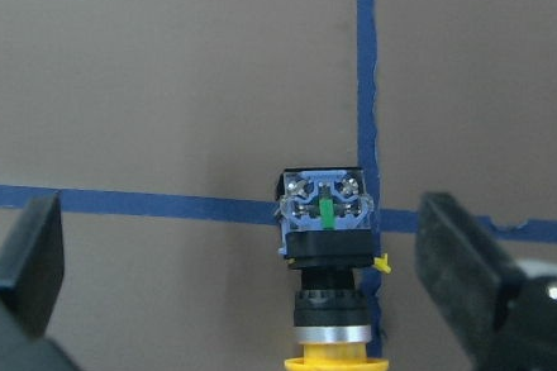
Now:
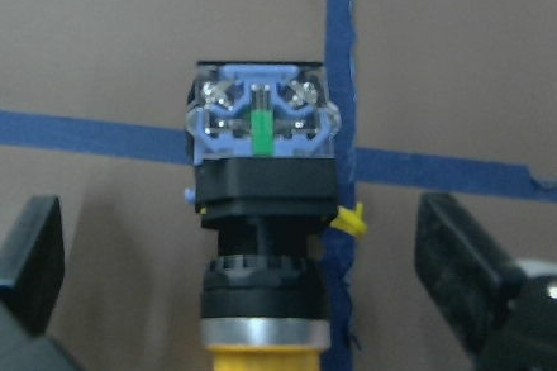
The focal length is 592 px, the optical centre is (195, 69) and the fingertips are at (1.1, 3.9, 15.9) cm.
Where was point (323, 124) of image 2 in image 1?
[363, 207]
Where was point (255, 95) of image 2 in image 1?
[321, 189]
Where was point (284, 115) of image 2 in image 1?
[339, 201]
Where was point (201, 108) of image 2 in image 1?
[289, 199]
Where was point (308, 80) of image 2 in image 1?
[352, 177]
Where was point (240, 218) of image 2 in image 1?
[316, 268]
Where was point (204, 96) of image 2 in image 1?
[290, 191]
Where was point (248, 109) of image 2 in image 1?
[317, 198]
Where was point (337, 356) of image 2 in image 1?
[373, 344]
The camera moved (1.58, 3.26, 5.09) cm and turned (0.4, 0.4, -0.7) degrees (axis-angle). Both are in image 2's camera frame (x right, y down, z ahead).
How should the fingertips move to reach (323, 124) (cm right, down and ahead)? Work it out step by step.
In image 1: (363, 207)
Lens distortion: small
Without the rotation = (363, 207) rotated by (-0.4, -0.4, 0.7) degrees = (357, 213)
Parallax in y = 213 − 124 = 89 px
Pixels from centre = 213 − 69 = 144 px
Depth = (focal length × move down − pixels from centre × move ahead) ÷ parallax = (592 × 3.26 − 144 × 5.09) ÷ 89 = (1929.92 − 732.96) ÷ 89 = 1196.96 ÷ 89 = 13.4 cm
Right of the camera = (x − centre x) × depth ÷ focal length = (323 − 195) × 13.4 ÷ 592 = 2.9 cm
Down from the camera = (y − centre y) × depth ÷ focal length = (124 − 69) × 13.4 ÷ 592 = 1.2 cm
From the fingertips = (right, down, depth) − fingertips = (2.9, 1.2, 13.4) − (1.1, 3.9, 15.9) = (1.8, -2.7, -2.5) cm
Is that point where the fingertips would close? no
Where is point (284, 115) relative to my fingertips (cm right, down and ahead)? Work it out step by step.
In image 1: (339, 201)
Lens distortion: small
Without the rotation = (339, 201) rotated by (-0.4, -0.4, 0.7) degrees = (333, 207)
Parallax in y = 207 − 115 = 92 px
Pixels from centre = 207 − 69 = 138 px
Depth = (focal length × move down − pixels from centre × move ahead) ÷ parallax = (592 × 3.26 − 138 × 5.09) ÷ 92 = (1929.92 − 702.42) ÷ 92 = 1227.5 ÷ 92 = 13.3 cm
Right of the camera = (x − centre x) × depth ÷ focal length = (284 − 195) × 13.3 ÷ 592 = 2.0 cm
Down from the camera = (y − centre y) × depth ÷ focal length = (115 − 69) × 13.3 ÷ 592 = 1.0 cm
From the fingertips = (right, down, depth) − fingertips = (2.0, 1.0, 13.3) − (1.1, 3.9, 15.9) = (0.9, -2.9, -2.6) cm
Is that point where the fingertips would close? no
